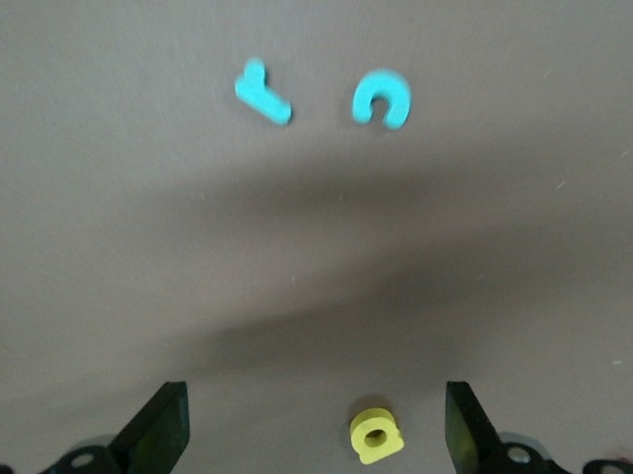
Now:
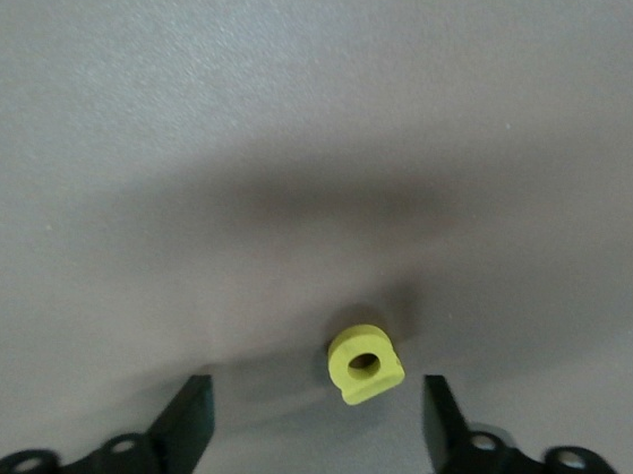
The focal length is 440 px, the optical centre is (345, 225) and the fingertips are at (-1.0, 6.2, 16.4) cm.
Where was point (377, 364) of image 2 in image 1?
[384, 435]
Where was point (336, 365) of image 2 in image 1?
[356, 437]
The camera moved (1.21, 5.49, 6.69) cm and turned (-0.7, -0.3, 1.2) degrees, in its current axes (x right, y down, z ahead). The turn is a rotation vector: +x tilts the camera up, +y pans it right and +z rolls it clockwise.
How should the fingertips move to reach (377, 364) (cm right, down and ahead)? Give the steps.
Same point in image 1: (384, 435)
Lens distortion: small
Corrected for the turn = (384, 435) rotated by (0.7, 0.3, -1.2) degrees = (390, 428)
Disparity in y = 428 - 364 = 64 px
Pixels from centre = 428 - 225 = 203 px
Depth = (focal length * move down - pixels from centre * move ahead) / disparity = (440 * 5.49 - 203 * 6.69) / 64 = (2415.6 - 1358.07) / 64 = 1057.53 / 64 = 16.5 cm
Right of the camera = (x - centre x) * depth / focal length = (377 - 345) * 16.5 / 440 = 1.2 cm
Down from the camera = (y - centre y) * depth / focal length = (364 - 225) * 16.5 / 440 = 5.2 cm
From the fingertips = (right, down, depth) - fingertips = (1.2, 5.2, 16.5) - (-1.0, 6.2, 16.4) = (2.2, -1.0, 0.1) cm
Between the fingers? maybe
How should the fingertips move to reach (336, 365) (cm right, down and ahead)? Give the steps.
Same point in image 1: (356, 437)
Lens distortion: small
Corrected for the turn = (356, 437) rotated by (0.7, 0.3, -1.2) degrees = (363, 430)
Disparity in y = 430 - 365 = 65 px
Pixels from centre = 430 - 225 = 205 px
Depth = (focal length * move down - pixels from centre * move ahead) / disparity = (440 * 5.49 - 205 * 6.69) / 65 = (2415.6 - 1371.45) / 65 = 1044.15 / 65 = 16.1 cm
Right of the camera = (x - centre x) * depth / focal length = (336 - 345) * 16.1 / 440 = -0.3 cm
Down from the camera = (y - centre y) * depth / focal length = (365 - 225) * 16.1 / 440 = 5.1 cm
From the fingertips = (right, down, depth) - fingertips = (-0.3, 5.1, 16.1) - (-1.0, 6.2, 16.4) = (0.7, -1.1, -0.3) cm
Between the fingers? maybe
